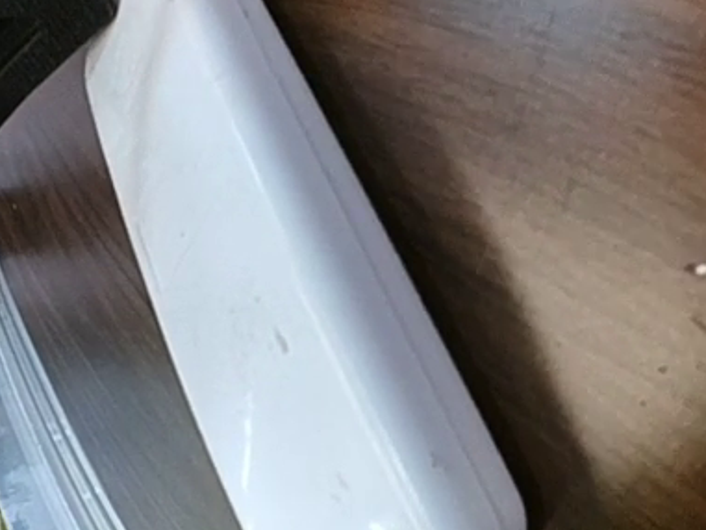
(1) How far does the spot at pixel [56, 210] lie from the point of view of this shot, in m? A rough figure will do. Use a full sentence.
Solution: From the viewpoint of this photo, the spot at pixel [56, 210] is 0.23 m away.
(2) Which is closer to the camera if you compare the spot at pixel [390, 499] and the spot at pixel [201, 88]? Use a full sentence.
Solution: Of the spot at pixel [390, 499] and the spot at pixel [201, 88], the shallower in depth is the spot at pixel [390, 499].
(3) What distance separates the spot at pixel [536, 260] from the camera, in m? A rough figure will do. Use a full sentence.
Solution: The range from the camera to the spot at pixel [536, 260] is 0.07 m.
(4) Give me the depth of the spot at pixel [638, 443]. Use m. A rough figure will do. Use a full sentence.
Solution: In this image, the depth of the spot at pixel [638, 443] is roughly 0.06 m.
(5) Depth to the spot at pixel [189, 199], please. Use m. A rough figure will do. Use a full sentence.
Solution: Measured from the camera, the spot at pixel [189, 199] is 0.10 m away.
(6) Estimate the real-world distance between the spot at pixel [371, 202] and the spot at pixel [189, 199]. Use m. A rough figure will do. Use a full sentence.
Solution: The straight-line distance between the spot at pixel [371, 202] and the spot at pixel [189, 199] is 0.03 m.
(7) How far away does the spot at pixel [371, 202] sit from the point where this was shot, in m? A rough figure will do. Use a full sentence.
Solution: The z-distance from the camera to the spot at pixel [371, 202] is 0.09 m.
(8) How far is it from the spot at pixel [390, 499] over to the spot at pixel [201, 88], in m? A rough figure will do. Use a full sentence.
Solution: The estimated distance from the spot at pixel [201, 88] to the spot at pixel [390, 499] is 0.06 m.
